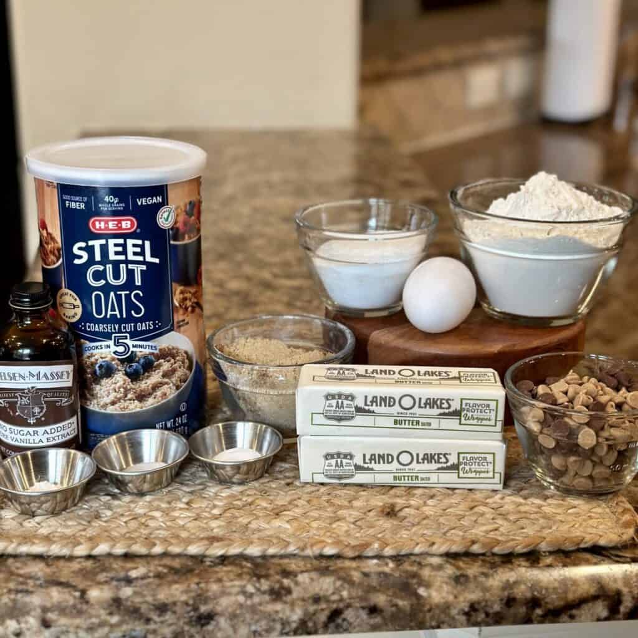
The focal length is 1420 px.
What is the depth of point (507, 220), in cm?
91.6
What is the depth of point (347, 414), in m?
0.82
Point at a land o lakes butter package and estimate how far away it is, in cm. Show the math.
Pixel: (400, 402)
Opposite edges: (296, 399), (503, 404)
Span in pixels = √((503 − 296)² + (404 − 399)²) = 207 px
Real span ≈ 11.9 cm
Depth = focal length × real span / span in pixels = 1420 × 11.9 / 207 = 81.6 cm
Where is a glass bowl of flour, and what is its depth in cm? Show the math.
Pixel: (539, 245)
Opposite edges: (458, 238), (619, 248)
Span in pixels = √((619 − 458)² + (248 − 238)²) = 161 px
Real span ≈ 10.5 cm
Depth = focal length × real span / span in pixels = 1420 × 10.5 / 161 = 92.6 cm
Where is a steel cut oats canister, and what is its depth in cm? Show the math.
Pixel: (128, 275)
Opposite edges: (108, 137), (149, 425)
Span in pixels = √((149 − 108)² + (425 − 137)²) = 291 px
Real span ≈ 17.2 cm
Depth = focal length × real span / span in pixels = 1420 × 17.2 / 291 = 83.9 cm
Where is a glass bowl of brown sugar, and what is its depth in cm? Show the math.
Pixel: (272, 363)
Opposite edges: (221, 390), (344, 326)
Span in pixels = √((344 − 221)² + (390 − 326)²) = 139 px
Real span ≈ 8.7 cm
Depth = focal length × real span / span in pixels = 1420 × 8.7 / 139 = 88.9 cm
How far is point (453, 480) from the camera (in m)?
0.83
